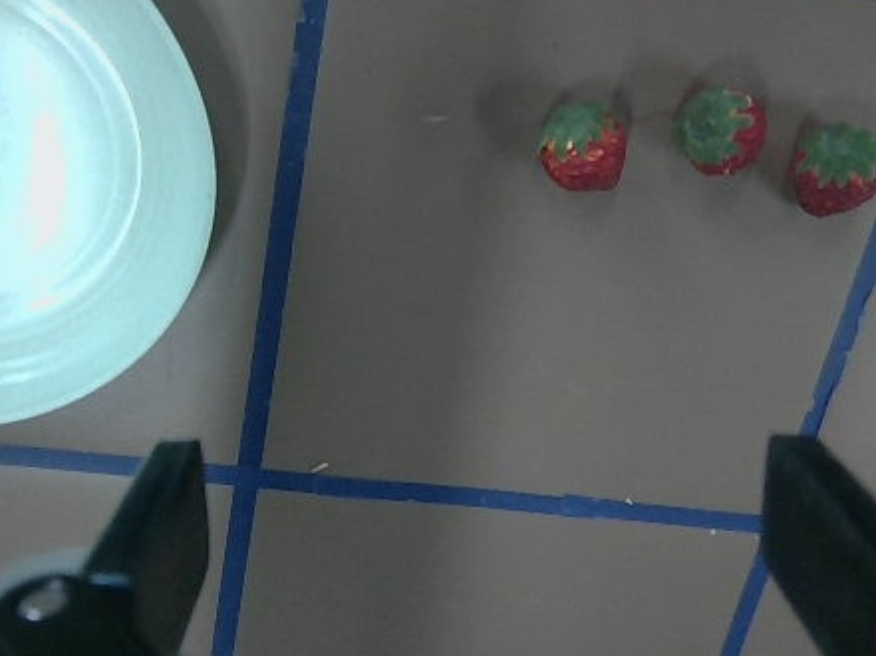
My fingers vs the strawberry @ x=583, y=148: how far apart, left to right? Reply in plain English.
Looks like 4.3 cm right.
If the end effector travels 30 cm straight along where it's pointed, does it stop short of the strawberry @ x=583, y=148? (Y/N)
N.
Up or down, and how much, to bring the fingers in line with the strawberry @ x=583, y=148 in the wrist camera picture? Reply in plain English.
Around 3.3 cm up, I think.
